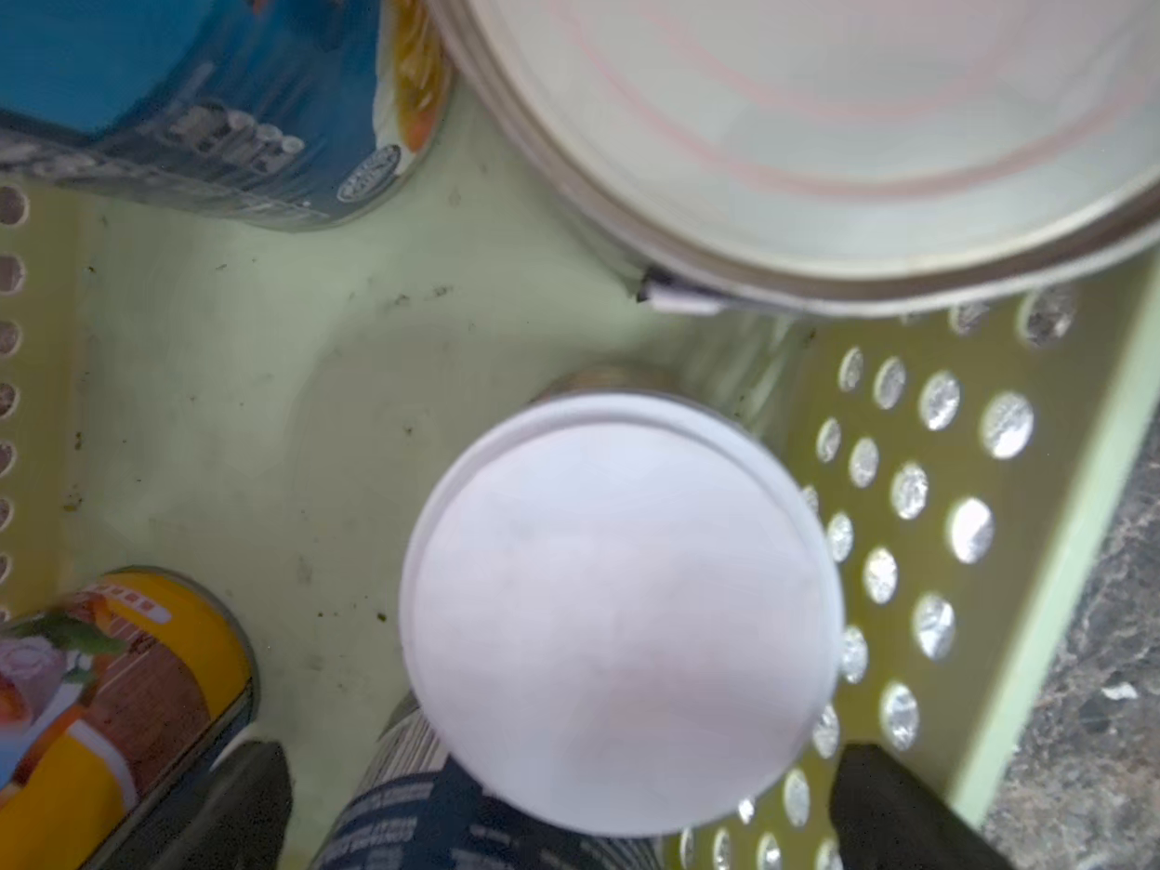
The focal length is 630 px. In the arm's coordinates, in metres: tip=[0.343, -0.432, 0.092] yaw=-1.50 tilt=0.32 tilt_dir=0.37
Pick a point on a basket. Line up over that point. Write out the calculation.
Basket: at (255, 383)
Going straight down, the gripper lands at: (561, 776)
Offset right in the picture: about -0.088 m
Offset up in the picture: about 0.048 m
Picture right, in the arm's axes = (cos(yaw), sin(yaw)) = (cos(-1.50), sin(-1.50)) = (0.071, -0.997)
Picture up, in the arm's axes = (-sin(yaw), cos(yaw)) = (0.997, 0.071)
Move = offset right * picture right + offset up * picture up = -0.088 * (0.071, -0.997) + 0.048 * (0.997, 0.071) = (0.042, 0.091) m
Goal = tip + move = (0.343, -0.432) + (0.042, 0.091) = (0.385, -0.341) m
Distance to move = sqrt(0.042^2 + 0.091^2) = 0.100 m
Lined up already (within 0.02 m)? 0.100 >= 0.02, so no
